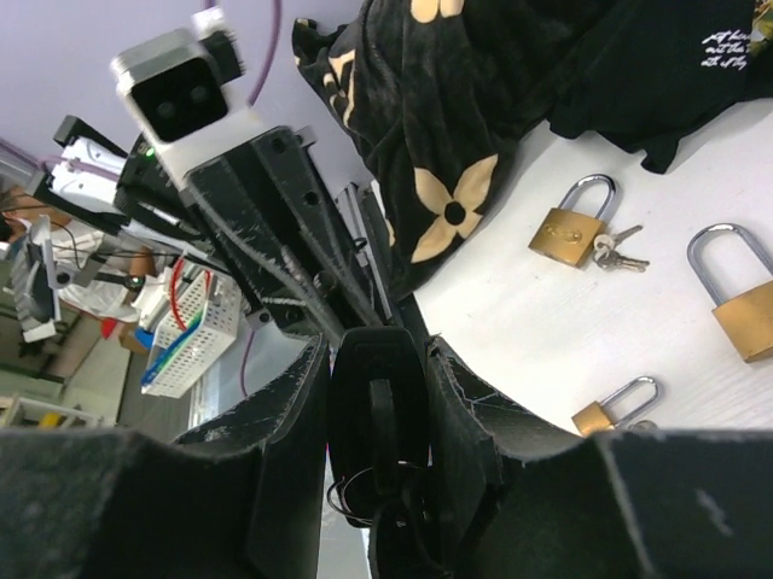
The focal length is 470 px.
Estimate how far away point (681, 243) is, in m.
0.403
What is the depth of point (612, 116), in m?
0.431
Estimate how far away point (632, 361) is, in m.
0.395
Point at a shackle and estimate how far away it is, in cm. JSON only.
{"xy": [742, 232], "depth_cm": 36.4}
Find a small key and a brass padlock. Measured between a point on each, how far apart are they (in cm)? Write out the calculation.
Small key: at (612, 259), depth ≈ 43.9 cm
Brass padlock: at (564, 235), depth ≈ 47.6 cm
Difference across the image ≈ 4.1 cm
Depth difference = 47.6 - 43.9 = 3.7 cm
Total distance = sqrt(difference across the image^2 + depth difference^2) = sqrt(4.1^2 + 3.7^2) = 5.5 cm
